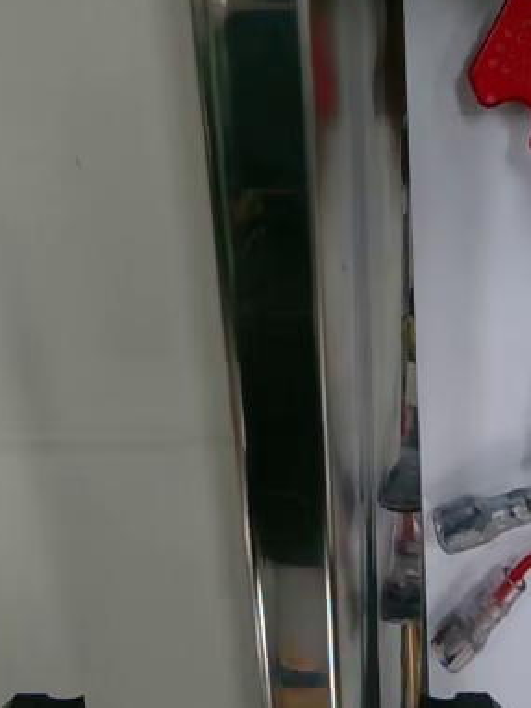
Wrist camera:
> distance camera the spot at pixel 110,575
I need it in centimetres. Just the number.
14.5
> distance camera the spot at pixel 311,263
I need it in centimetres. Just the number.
8.1
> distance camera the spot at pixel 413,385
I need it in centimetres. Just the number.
11.9
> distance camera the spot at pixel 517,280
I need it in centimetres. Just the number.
11.1
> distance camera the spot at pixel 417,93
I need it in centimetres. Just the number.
10.2
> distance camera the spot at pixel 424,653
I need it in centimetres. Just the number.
13.9
